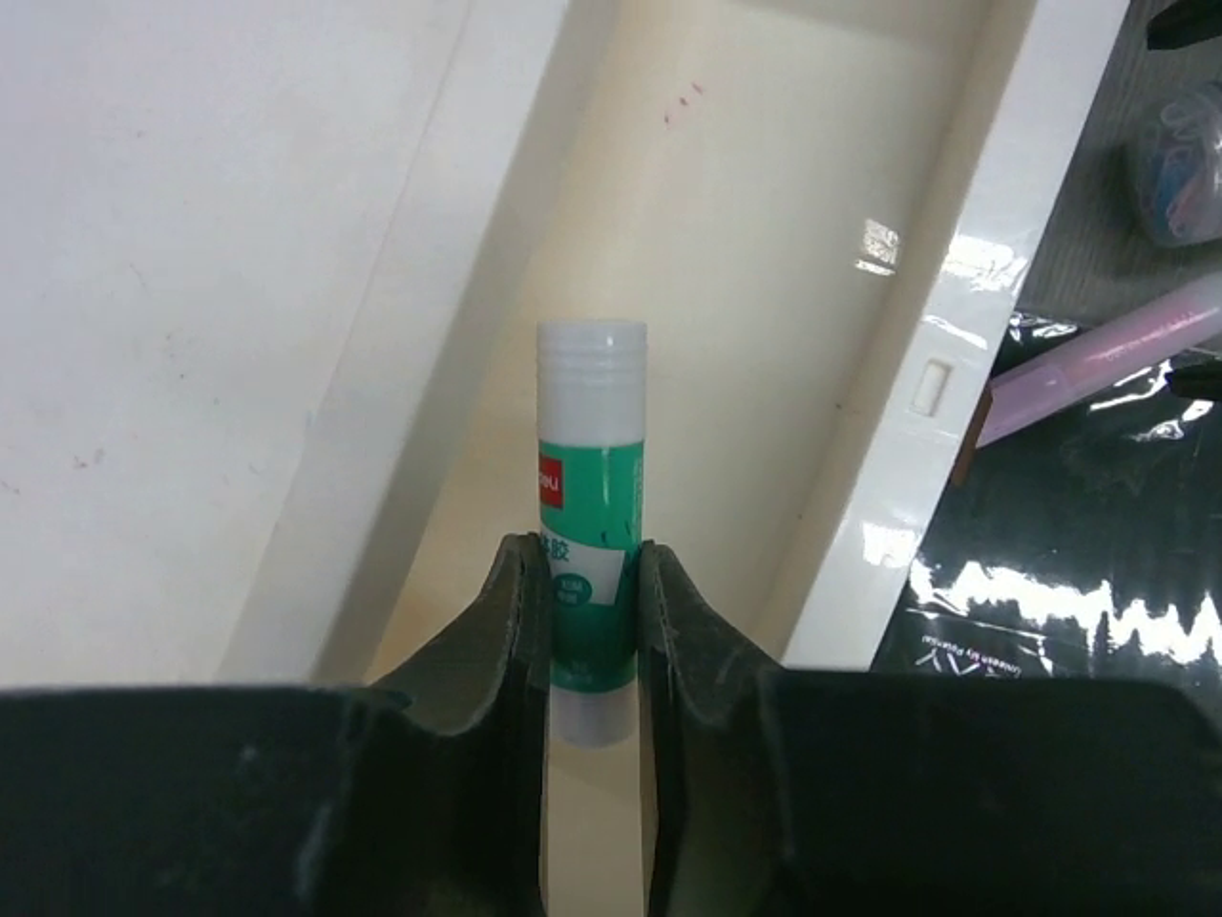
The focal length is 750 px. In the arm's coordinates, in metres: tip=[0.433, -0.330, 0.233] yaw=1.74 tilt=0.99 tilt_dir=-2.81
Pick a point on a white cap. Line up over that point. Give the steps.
White cap: at (592, 721)
Spot straight below the gripper: (596, 554)
Error right in the image ≈ 0.002 m
Error up in the image ≈ -0.030 m
Image right, in the arm's axes = (cos(yaw), sin(yaw)) = (cos(1.74), sin(1.74)) = (-0.168, 0.986)
Image up, in the arm's axes = (-sin(yaw), cos(yaw)) = (-0.986, -0.168)
Move = error right · image right + error up · image up = 0.002 · (-0.168, 0.986) + (-0.030) · (-0.986, -0.168) = (0.029, 0.007) m
Goal = tip + move = (0.433, -0.330) + (0.029, 0.007) = (0.462, -0.323) m
Length of the move = √(0.029² + 0.007²) = 0.030 m
Lined up before the move (within 0.02 m)? 0.030 ≥ 0.02, so no
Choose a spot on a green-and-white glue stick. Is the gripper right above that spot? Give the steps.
Green-and-white glue stick: at (592, 362)
Spot straight below the gripper: (596, 554)
Error right in the image ≈ 0.006 m
Error up in the image ≈ 0.031 m
Image right, in the arm's axes = (cos(yaw), sin(yaw)) = (cos(1.74), sin(1.74)) = (-0.168, 0.986)
Image up, in the arm's axes = (-sin(yaw), cos(yaw)) = (-0.986, -0.168)
Move = error right · image right + error up · image up = 0.006 · (-0.168, 0.986) + 0.031 · (-0.986, -0.168) = (-0.032, 0.001) m
Goal = tip + move = (0.433, -0.330) + (-0.032, 0.001) = (0.401, -0.329) m
Length of the move = √((-0.032)² + 0.001²) = 0.032 m
Lined up (within 0.02 m)? 0.032 ≥ 0.02, so no
